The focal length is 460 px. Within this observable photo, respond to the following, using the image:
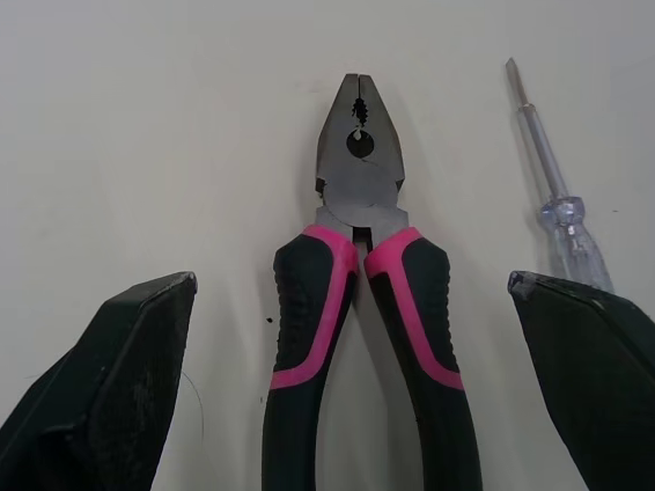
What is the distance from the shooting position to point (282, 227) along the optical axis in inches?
5.84

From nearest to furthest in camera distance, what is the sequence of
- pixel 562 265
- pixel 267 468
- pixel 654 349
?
1. pixel 654 349
2. pixel 267 468
3. pixel 562 265

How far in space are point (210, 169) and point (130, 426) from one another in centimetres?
10.4

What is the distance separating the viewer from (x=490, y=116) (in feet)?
0.540

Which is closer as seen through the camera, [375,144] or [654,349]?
[654,349]

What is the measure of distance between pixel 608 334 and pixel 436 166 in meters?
0.097

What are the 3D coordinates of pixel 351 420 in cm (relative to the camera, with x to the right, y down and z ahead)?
(0.7, 4.8, 12.5)

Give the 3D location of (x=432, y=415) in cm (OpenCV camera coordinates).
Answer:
(2.4, 3.9, 10.5)

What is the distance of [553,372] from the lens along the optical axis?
8.5 cm

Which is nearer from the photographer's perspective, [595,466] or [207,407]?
[595,466]

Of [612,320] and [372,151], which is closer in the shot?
[612,320]

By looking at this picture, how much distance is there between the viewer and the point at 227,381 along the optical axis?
5.06 inches

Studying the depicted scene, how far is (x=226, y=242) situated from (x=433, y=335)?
7.1cm

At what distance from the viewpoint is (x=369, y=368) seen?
5.14 inches

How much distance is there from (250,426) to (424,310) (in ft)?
0.188

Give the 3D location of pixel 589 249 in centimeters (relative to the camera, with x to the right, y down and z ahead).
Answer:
(8.1, 0.1, 14.1)

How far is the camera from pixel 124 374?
0.064 meters

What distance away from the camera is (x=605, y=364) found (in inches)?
2.76

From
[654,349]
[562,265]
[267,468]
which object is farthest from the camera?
[562,265]

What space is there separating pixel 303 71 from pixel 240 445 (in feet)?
0.426

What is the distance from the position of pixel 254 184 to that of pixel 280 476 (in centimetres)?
9.0

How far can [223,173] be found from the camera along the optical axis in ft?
0.506

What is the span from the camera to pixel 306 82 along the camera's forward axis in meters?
0.168
